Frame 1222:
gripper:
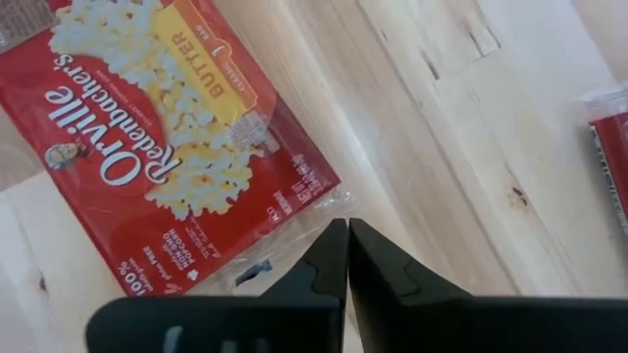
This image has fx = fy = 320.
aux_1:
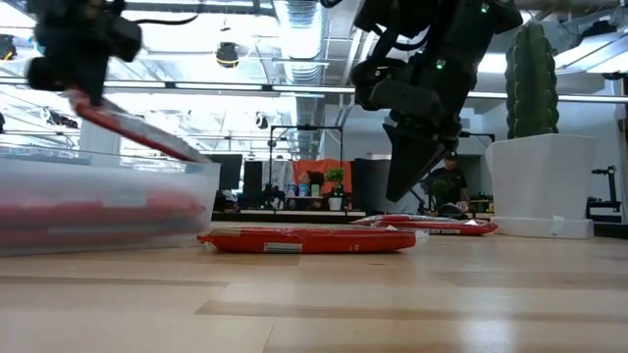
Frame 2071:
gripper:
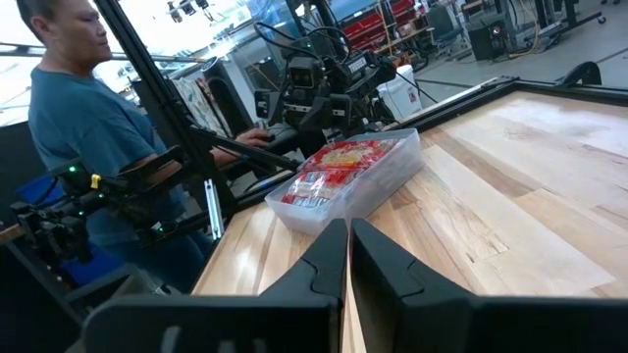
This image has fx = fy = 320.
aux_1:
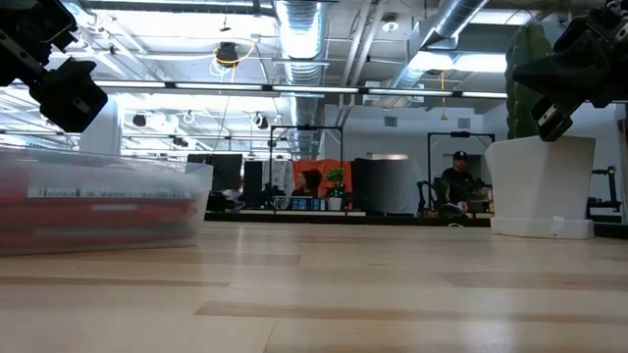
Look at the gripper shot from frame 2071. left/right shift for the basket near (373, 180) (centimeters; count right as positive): +8.1
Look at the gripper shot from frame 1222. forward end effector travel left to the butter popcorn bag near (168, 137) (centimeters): 3.7
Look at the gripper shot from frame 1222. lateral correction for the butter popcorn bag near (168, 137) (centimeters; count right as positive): -7.4
